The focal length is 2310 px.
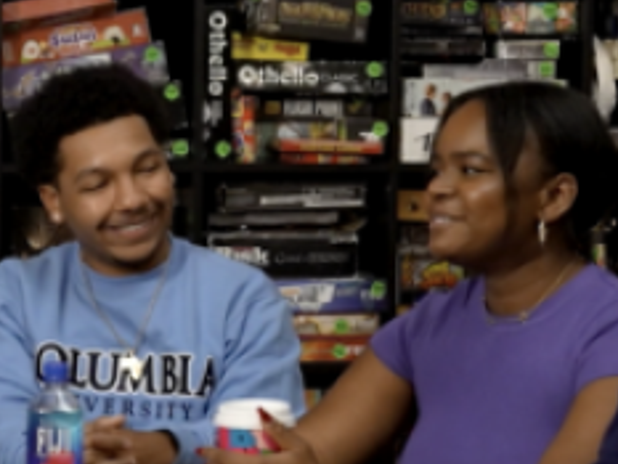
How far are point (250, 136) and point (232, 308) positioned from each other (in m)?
1.43

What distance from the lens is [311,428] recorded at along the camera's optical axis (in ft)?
12.0

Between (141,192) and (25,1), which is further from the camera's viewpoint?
(25,1)

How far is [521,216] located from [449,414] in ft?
1.06

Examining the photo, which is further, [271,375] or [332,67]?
[332,67]

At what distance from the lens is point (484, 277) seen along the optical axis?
142 inches

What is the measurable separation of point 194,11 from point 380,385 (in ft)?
5.45

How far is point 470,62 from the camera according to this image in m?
5.36

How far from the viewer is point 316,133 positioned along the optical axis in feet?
17.1

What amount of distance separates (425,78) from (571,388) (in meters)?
2.03

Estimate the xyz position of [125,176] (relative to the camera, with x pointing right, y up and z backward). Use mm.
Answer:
(-300, 91, -3790)

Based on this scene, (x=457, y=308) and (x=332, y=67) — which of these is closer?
(x=457, y=308)

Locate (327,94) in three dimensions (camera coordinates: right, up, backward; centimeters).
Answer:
(4, 31, -521)

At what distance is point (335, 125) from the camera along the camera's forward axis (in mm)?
5219

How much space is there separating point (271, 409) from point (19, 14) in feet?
7.09

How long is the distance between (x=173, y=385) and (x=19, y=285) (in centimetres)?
32

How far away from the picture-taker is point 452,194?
357 centimetres

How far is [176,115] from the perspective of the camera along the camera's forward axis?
5.14 m

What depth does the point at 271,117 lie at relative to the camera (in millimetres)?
5205

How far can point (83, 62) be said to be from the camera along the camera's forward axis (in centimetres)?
502

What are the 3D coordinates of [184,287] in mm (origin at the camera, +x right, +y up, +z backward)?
(-205, -92, -3795)
